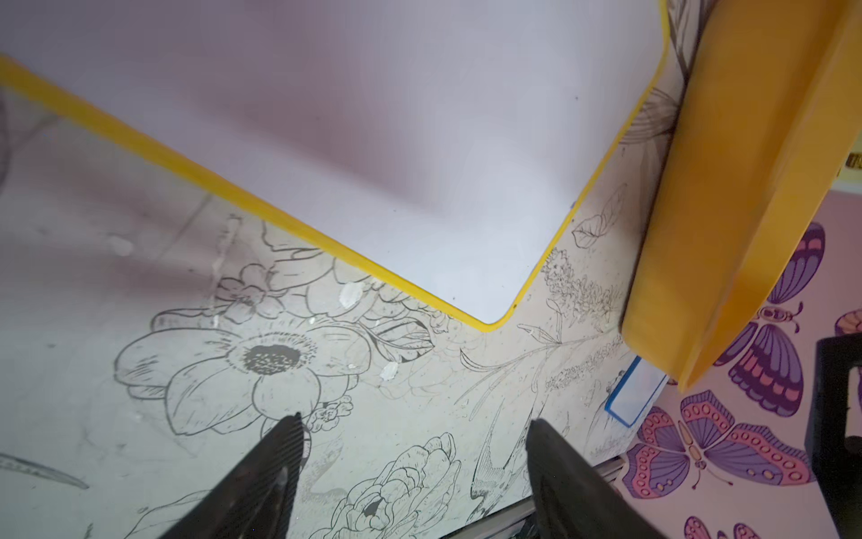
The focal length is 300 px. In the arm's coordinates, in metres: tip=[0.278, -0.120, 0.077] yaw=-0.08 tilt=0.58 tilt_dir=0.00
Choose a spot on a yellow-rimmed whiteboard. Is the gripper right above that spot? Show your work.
Yellow-rimmed whiteboard: at (411, 130)
Where the gripper would land: (343, 326)
Gap right in the image ≈ 0.038 m
Gap up in the image ≈ 0.080 m
Image right, in the arm's axes = (cos(yaw), sin(yaw)) = (cos(-0.08), sin(-0.08)) = (0.997, -0.080)
Image up, in the arm's axes = (-sin(yaw), cos(yaw)) = (0.080, 0.997)
Move = gap right × image right + gap up × image up = 0.038 × (0.997, -0.080) + 0.080 × (0.080, 0.997) = (0.044, 0.077) m
New position = tip + move = (0.278, -0.120) + (0.044, 0.077) = (0.322, -0.043) m
Length of the move = √(0.044² + 0.077²) = 0.089 m
Lined up (within 0.02 m)? 0.089 ≥ 0.02, so no
